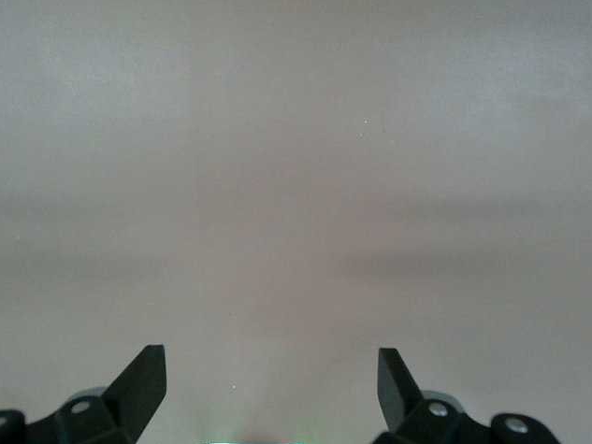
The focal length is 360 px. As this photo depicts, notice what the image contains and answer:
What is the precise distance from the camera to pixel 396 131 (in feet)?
1.718

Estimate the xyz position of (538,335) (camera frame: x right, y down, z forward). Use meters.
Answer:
(0.411, 0.192, 0.604)

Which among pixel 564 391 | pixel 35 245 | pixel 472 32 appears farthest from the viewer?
pixel 564 391

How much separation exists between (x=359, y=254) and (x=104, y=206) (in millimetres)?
398

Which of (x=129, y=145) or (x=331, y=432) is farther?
(x=331, y=432)

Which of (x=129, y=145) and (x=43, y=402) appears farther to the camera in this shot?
(x=43, y=402)

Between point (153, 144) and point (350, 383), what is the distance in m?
0.506

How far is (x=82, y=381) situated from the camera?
62.2 cm

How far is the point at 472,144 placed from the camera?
528 mm

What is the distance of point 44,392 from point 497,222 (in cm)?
81.0

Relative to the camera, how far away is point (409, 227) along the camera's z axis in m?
0.558

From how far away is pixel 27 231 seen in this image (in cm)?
55.5

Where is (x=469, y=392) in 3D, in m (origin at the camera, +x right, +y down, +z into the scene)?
(0.306, 0.301, 0.630)

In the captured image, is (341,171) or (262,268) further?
(262,268)

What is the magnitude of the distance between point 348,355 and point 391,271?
165 mm

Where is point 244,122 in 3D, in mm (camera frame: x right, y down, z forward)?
(-73, -142, 519)

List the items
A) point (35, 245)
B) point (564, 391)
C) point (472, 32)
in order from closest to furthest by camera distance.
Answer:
point (472, 32) → point (35, 245) → point (564, 391)

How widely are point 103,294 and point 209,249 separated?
0.192 metres

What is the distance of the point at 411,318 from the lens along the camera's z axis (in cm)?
59.5

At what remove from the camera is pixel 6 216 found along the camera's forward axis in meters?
0.548

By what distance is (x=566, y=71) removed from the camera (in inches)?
19.85

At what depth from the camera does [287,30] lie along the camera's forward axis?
490mm

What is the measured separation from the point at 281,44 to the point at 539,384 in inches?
27.86
